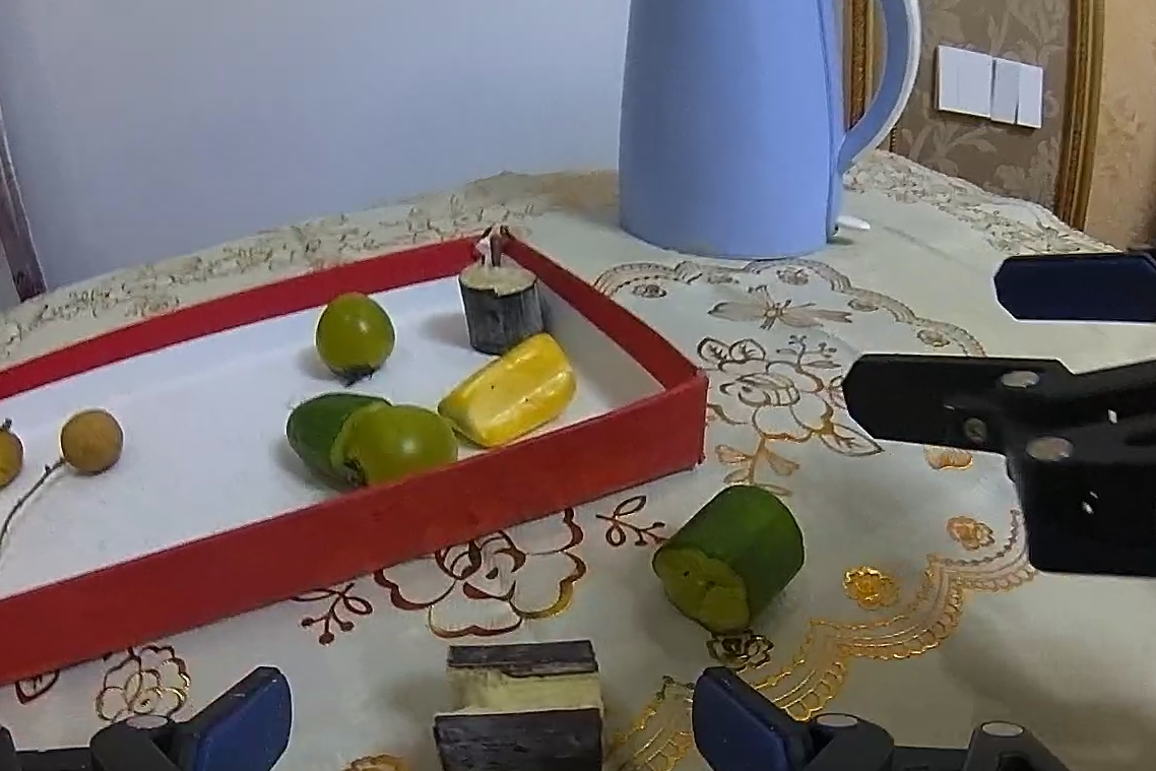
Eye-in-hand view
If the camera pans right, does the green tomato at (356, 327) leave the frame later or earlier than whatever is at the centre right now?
earlier
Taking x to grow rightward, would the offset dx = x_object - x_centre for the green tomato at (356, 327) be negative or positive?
negative
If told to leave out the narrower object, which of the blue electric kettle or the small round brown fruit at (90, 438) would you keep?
the blue electric kettle
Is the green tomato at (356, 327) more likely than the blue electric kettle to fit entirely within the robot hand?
yes
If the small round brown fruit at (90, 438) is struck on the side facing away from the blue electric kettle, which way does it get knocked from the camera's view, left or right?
right
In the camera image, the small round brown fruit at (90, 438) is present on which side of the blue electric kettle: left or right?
left
